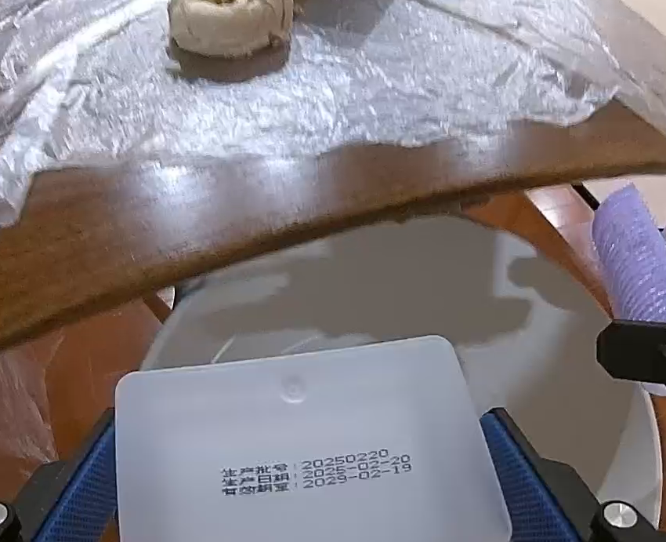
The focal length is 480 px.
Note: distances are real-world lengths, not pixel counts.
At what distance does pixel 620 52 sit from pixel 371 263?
0.851 ft

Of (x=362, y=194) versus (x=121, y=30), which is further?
(x=121, y=30)

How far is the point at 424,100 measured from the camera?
7.85 inches

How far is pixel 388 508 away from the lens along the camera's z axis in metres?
0.09

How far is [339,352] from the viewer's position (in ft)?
0.35

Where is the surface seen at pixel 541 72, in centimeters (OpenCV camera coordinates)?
(11.7, -11.1, 23.6)

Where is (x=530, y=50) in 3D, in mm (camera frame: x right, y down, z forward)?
(119, -132, 250)

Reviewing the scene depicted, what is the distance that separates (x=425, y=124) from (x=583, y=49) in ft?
0.59

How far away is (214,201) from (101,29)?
143 mm

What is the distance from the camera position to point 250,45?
0.19 m

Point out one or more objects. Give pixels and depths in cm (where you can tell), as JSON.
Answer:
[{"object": "translucent plastic lid", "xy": [312, 473], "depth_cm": 8.8}, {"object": "plastic-covered table", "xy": [119, 222], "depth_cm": 14.3}, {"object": "twine ball", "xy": [230, 15], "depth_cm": 18.2}, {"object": "white bin", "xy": [552, 437]}]

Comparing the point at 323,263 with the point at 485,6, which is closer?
the point at 323,263

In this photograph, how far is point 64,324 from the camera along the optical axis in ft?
0.41

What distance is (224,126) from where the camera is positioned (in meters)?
0.17

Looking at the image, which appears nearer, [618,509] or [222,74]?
[618,509]

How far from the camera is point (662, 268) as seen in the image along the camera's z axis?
0.420 ft

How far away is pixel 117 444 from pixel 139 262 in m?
0.07

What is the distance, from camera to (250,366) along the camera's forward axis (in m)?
0.10
